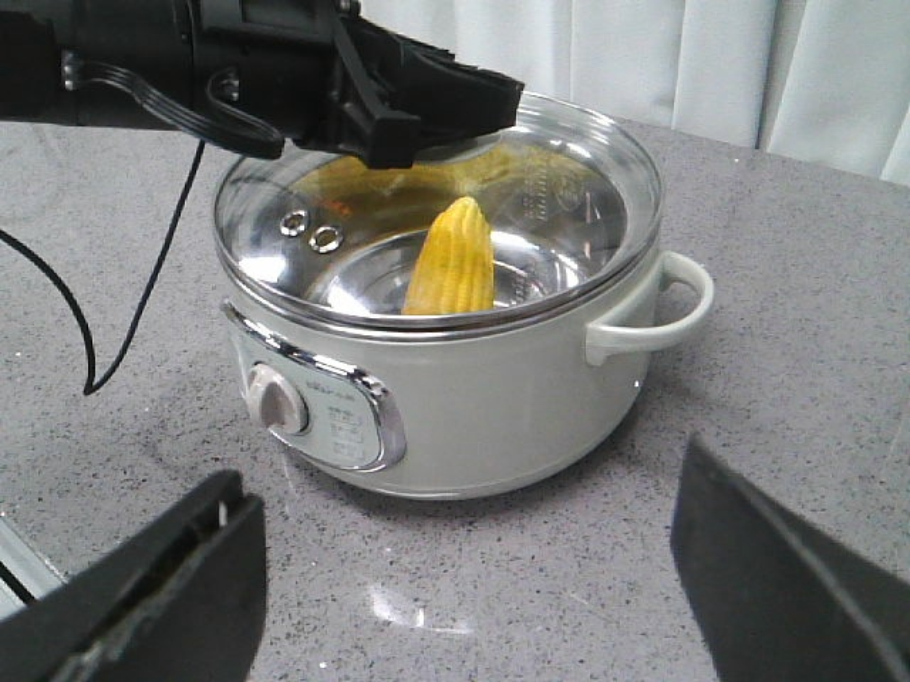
After a left-right mirror of this image, would the knob sit in the left or right half?
right
Reading this photo right to left, which comes first, the knob or the corn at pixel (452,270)?
the corn
